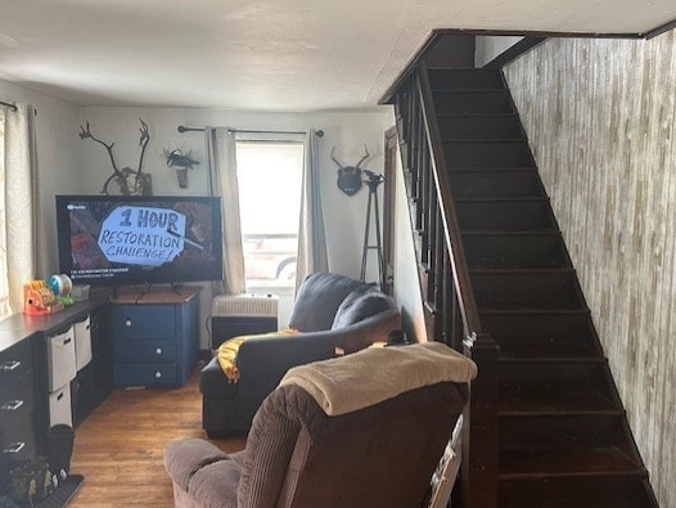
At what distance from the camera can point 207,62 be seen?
3.17 metres

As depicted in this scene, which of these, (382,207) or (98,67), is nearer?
(98,67)

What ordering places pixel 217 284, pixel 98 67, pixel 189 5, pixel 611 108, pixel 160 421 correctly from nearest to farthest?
pixel 189 5 → pixel 611 108 → pixel 98 67 → pixel 160 421 → pixel 217 284

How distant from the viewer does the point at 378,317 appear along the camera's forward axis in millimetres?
3905

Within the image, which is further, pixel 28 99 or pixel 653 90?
pixel 28 99

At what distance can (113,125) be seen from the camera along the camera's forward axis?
527 centimetres

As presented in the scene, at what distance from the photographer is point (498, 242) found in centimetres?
335

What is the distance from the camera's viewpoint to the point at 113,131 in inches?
208

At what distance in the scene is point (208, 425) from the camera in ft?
12.5

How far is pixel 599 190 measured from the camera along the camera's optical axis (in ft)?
9.38

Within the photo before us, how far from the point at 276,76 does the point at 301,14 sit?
1402 millimetres

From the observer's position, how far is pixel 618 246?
8.86 ft

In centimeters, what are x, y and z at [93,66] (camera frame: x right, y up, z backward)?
(-131, 101, -334)

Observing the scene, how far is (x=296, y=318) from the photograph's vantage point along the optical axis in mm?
4744

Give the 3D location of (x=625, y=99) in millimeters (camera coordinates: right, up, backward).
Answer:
(1237, 663, -2603)

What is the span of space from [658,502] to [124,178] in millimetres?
4523

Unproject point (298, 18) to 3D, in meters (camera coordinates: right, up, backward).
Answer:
(-0.14, 0.87, -2.27)

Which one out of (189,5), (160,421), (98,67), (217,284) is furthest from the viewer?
(217,284)

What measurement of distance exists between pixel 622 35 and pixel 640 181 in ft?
1.94

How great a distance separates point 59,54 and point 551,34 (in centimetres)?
229

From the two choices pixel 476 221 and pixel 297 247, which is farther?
pixel 297 247

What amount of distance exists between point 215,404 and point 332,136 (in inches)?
106

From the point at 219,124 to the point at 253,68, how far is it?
6.88ft
